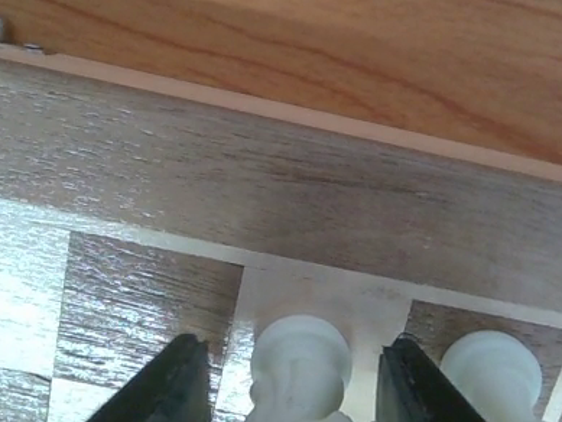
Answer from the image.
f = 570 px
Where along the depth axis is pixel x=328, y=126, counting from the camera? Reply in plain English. About 98 millimetres.
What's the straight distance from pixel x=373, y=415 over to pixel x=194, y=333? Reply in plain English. 37 millimetres or so.
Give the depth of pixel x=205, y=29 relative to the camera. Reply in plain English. Around 111 millimetres.
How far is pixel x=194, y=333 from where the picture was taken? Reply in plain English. It's 105 millimetres away.
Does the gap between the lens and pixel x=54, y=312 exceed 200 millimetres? No.
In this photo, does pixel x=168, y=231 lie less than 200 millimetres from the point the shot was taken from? Yes.
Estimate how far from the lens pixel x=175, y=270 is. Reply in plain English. Around 101 millimetres.
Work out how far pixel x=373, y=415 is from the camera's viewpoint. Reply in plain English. 109 millimetres, roughly.
